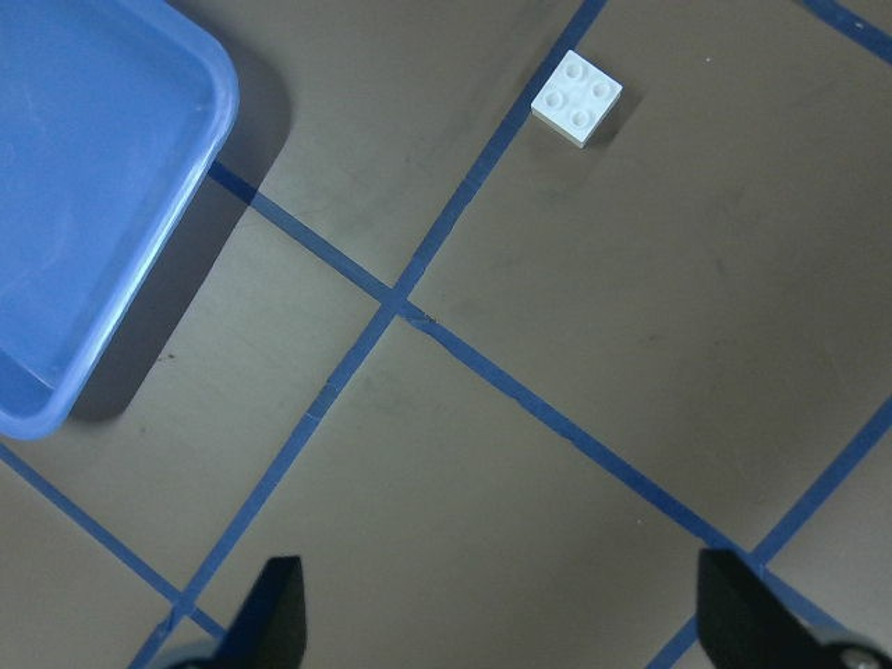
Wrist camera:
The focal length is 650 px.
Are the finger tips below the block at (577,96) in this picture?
Yes.
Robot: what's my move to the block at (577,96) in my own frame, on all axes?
0.050 metres right, 0.155 metres up, 0.172 metres forward.
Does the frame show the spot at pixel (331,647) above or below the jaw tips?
Below.
